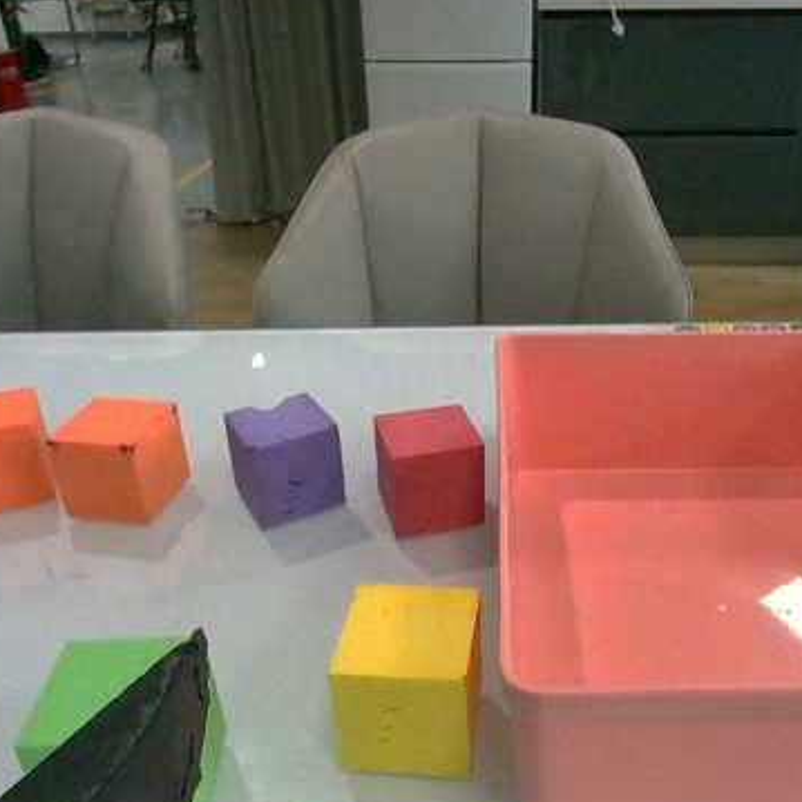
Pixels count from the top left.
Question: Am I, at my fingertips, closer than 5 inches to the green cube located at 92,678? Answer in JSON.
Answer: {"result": false}

